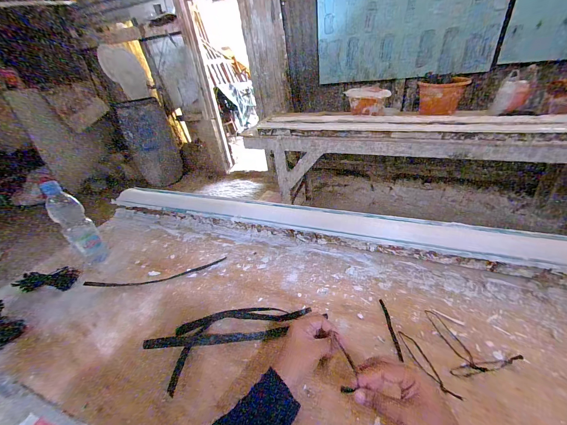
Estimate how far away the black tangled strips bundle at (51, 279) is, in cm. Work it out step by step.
Edge pixels: (11, 285), (79, 275)
Physical size ≈ 17.6 cm
Size in the image = √((79 − 11)² + (285 − 275)²) = 69 px
Focal length ≈ 250 px
Distance from the camera = focal length × physical size ÷ size in the image = 250 × 17.6 ÷ 69 = 63.8 cm
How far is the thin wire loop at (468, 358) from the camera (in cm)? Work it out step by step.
Edge pixels: (425, 310), (521, 360)
Physical size ≈ 18.5 cm
Size in the image = √((521 − 425)² + (360 − 310)²) = 108 px
Distance from the camera = focal length × physical size ÷ size in the image = 250 × 18.5 ÷ 108 = 42.8 cm
